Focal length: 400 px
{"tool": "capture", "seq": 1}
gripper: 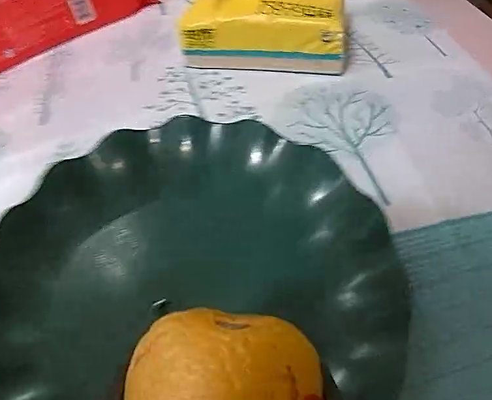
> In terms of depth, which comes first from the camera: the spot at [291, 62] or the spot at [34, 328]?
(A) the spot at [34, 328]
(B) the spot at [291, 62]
(A) the spot at [34, 328]
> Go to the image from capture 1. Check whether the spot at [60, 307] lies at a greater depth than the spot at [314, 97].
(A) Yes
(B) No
(B) No
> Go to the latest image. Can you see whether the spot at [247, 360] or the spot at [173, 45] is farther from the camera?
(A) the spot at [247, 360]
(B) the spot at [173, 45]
(B) the spot at [173, 45]
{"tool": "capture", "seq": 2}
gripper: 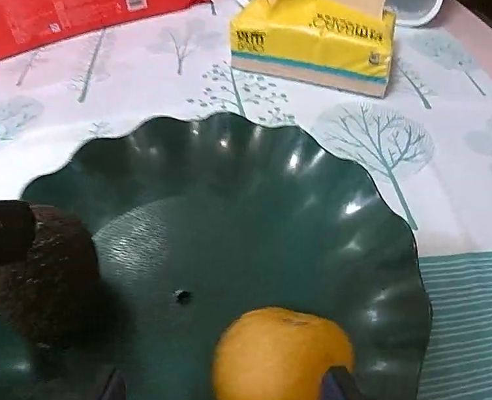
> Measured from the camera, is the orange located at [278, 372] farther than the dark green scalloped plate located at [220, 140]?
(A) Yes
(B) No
(B) No
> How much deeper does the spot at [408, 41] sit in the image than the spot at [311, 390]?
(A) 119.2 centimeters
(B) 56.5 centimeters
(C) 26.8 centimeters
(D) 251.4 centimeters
(C) 26.8 centimeters
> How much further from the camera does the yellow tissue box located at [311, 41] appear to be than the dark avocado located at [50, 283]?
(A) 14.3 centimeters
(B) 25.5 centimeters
(A) 14.3 centimeters
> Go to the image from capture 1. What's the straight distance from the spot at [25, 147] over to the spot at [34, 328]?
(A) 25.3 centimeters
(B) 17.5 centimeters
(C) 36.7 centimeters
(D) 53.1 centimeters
(B) 17.5 centimeters
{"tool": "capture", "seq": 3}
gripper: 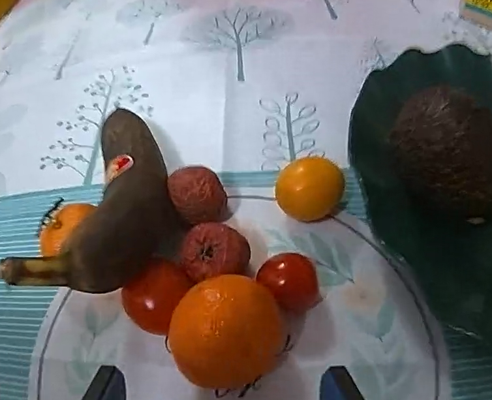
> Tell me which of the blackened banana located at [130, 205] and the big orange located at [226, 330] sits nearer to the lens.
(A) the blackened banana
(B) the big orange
(B) the big orange
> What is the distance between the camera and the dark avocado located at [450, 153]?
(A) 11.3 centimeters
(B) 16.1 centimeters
(B) 16.1 centimeters
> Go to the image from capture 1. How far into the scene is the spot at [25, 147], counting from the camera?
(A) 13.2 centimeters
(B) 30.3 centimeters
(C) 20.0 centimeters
(B) 30.3 centimeters
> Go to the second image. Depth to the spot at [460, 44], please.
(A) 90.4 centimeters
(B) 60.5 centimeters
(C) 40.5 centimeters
(C) 40.5 centimeters
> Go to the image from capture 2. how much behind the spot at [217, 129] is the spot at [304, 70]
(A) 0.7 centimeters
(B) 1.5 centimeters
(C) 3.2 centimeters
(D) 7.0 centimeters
(D) 7.0 centimeters
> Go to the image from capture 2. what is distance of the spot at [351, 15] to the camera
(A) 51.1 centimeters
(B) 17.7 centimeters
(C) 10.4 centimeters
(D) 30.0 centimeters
(D) 30.0 centimeters
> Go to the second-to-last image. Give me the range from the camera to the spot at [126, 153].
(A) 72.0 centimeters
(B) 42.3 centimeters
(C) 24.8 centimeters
(C) 24.8 centimeters
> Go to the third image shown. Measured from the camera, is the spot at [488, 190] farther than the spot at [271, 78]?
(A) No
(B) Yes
(A) No
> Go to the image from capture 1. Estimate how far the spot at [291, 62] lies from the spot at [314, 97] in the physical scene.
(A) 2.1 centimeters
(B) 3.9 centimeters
(B) 3.9 centimeters
